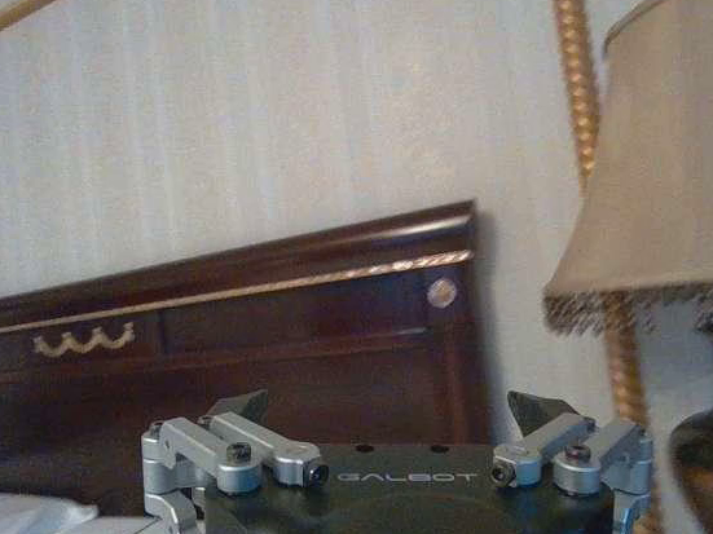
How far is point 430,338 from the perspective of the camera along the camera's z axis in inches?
31.60

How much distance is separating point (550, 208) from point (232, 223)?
0.66 m

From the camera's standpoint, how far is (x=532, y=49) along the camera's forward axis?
0.84 metres

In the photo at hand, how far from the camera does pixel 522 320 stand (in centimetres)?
84.7

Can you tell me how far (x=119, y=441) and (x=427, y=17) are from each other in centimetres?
105.4

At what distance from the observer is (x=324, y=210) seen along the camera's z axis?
3.333 feet

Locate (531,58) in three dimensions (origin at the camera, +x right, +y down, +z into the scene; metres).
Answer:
(0.291, -0.346, 0.846)

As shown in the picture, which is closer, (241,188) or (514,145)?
(514,145)

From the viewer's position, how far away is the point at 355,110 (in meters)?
0.99

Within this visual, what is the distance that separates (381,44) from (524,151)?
35.1cm

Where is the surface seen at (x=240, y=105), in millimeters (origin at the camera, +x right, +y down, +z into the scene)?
(-252, -352, 1119)

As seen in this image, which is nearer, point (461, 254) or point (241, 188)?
point (461, 254)

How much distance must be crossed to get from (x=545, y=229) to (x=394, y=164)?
0.30 metres

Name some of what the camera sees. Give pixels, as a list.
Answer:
- headboard (218, 334)

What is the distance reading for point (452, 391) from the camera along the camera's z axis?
0.79 m

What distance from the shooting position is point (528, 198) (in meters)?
0.84

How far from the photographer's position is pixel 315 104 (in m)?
1.03

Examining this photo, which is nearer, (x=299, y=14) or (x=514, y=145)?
(x=514, y=145)
